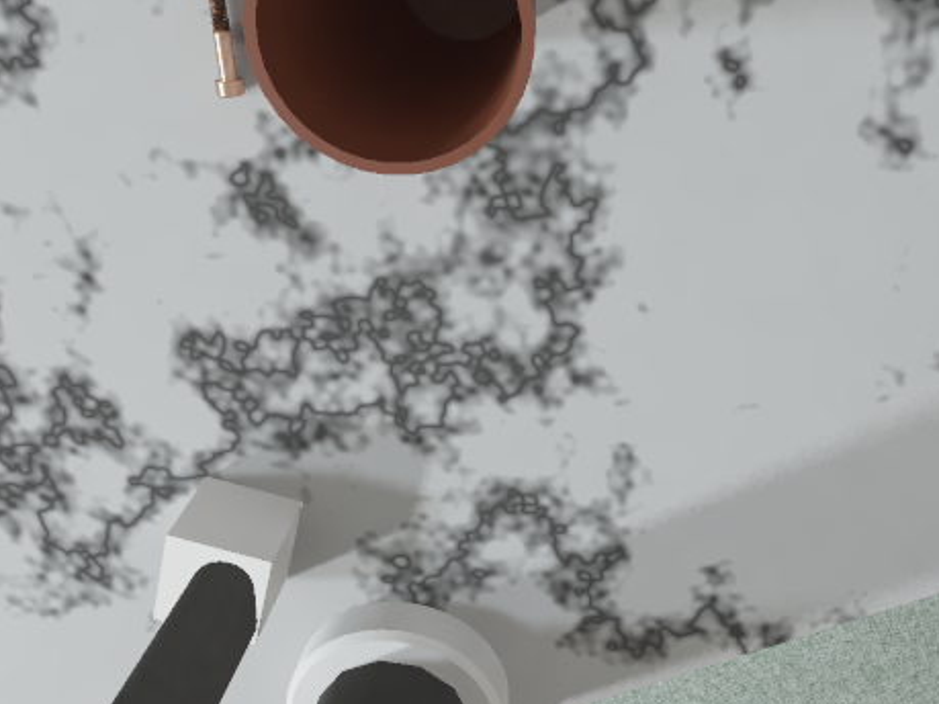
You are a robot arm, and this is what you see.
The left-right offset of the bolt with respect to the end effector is 0.130 metres left.
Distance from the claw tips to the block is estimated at 0.326 metres.
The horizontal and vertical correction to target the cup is 0.070 metres left and 0.042 metres up.
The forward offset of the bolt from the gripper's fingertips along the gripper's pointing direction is 0.265 metres.
